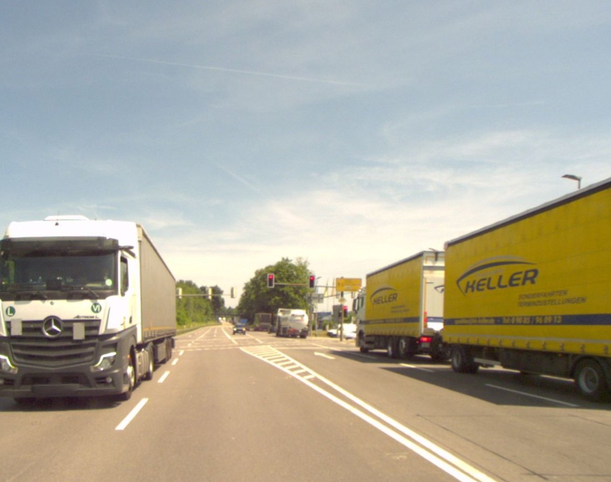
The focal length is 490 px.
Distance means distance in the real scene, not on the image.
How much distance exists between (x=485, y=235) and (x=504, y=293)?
1.90 metres

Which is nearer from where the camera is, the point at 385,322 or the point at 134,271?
the point at 134,271

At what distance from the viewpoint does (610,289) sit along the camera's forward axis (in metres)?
9.47

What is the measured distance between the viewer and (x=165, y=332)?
1715 cm

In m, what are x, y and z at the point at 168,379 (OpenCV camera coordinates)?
(-4.20, 4.15, 13.92)

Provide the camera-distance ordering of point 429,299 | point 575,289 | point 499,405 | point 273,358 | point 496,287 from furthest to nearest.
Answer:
point 273,358 > point 429,299 > point 496,287 > point 575,289 > point 499,405

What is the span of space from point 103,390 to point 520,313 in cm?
937

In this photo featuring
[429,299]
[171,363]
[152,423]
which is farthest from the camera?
[171,363]

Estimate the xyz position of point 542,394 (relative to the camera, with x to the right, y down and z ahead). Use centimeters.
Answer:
(514, 348, 1150)

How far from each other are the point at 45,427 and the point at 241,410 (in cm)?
358

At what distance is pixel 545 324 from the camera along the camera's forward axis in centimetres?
1110

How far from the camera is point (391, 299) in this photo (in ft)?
70.5

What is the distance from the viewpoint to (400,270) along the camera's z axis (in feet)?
68.3

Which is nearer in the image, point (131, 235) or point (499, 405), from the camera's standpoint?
point (499, 405)

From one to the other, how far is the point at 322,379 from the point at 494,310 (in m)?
4.67

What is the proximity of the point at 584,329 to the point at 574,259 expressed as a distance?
1.37 metres

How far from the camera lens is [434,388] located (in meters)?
12.0

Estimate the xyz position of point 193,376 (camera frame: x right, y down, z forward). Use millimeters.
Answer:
(-3621, 4278, 14750)

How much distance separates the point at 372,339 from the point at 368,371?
26.3ft

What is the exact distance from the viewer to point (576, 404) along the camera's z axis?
33.2 feet

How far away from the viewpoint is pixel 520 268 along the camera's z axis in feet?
40.3

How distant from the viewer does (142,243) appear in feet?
38.1
